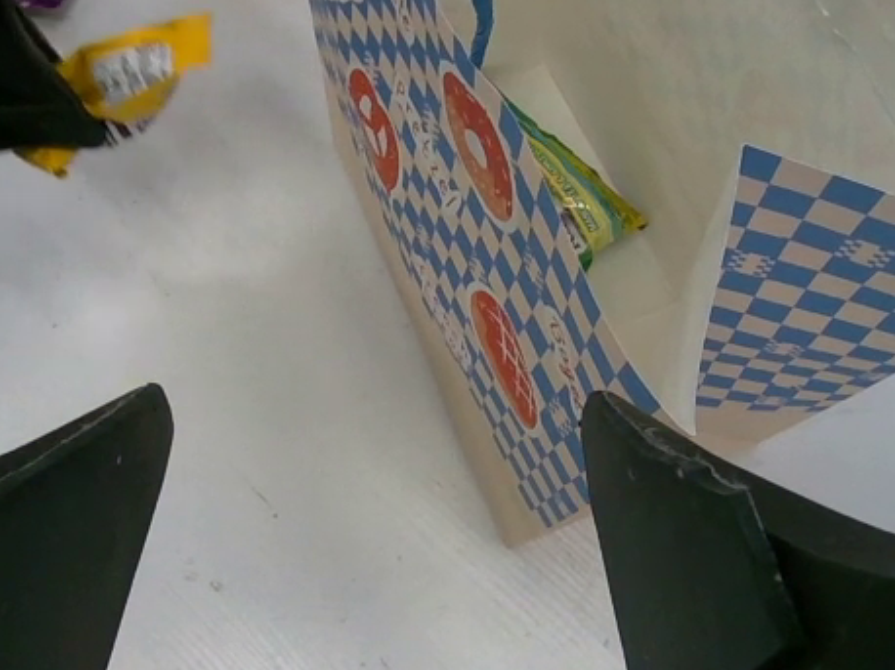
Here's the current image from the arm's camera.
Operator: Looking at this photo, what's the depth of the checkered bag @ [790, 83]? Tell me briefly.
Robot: Depth: 27.8 cm.
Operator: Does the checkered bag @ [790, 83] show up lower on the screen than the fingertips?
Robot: No.
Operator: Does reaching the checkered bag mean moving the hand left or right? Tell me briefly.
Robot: Right, as far as I can tell.
